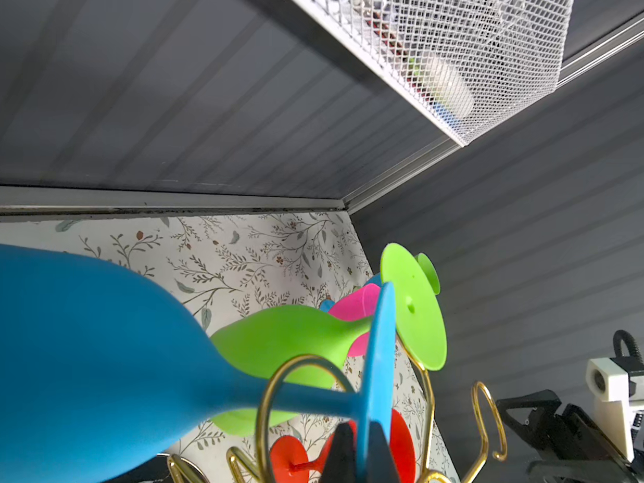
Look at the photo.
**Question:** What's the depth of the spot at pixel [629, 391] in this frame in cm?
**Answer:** 31 centimeters.

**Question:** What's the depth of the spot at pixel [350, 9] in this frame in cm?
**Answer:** 14 centimeters.

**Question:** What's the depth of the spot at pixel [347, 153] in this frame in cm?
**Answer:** 65 centimeters.

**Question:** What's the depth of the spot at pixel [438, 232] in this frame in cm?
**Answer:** 83 centimeters.

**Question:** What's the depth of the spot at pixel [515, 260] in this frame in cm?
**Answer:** 74 centimeters.

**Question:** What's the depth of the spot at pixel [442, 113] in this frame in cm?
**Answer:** 28 centimeters.

